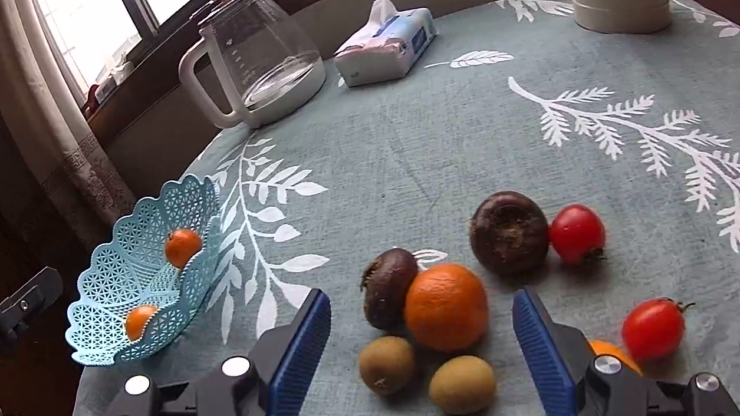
Query: Determine the bigger item in real life: the orange at column 446, row 301 or the cherry tomato at column 577, row 233.
A) the orange B) the cherry tomato
Result: A)
Query: In the picture, would the cherry tomato at column 577, row 233 be moved right or left to get to the orange at column 446, row 301?
A) left B) right
Result: A)
Query: To get to the cherry tomato at column 577, row 233 in this view, which way must the pale blue lattice plastic basket at column 128, row 273 slide, left or right?
A) right B) left
Result: A)
Query: Considering only width, is the dark purple-brown fruit at column 508, row 224 narrow enough to pass between fingers opened to 3 inches?
A) Yes B) No
Result: A)
Query: The cherry tomato at column 577, row 233 is fixed. To meet it, should the pale blue lattice plastic basket at column 128, row 273 go farther from the camera or closer to the camera? Pick one of those two.
A) closer B) farther
Result: A)
Query: Which direction in the image, down or up, should the orange at column 446, row 301 be moved toward the dark purple-brown fruit at column 508, row 224?
A) down B) up
Result: B)
Query: Considering only the vertical axis of the image, is the cherry tomato at column 577, row 233 down or up from the orange at column 446, row 301?
A) up B) down
Result: A)
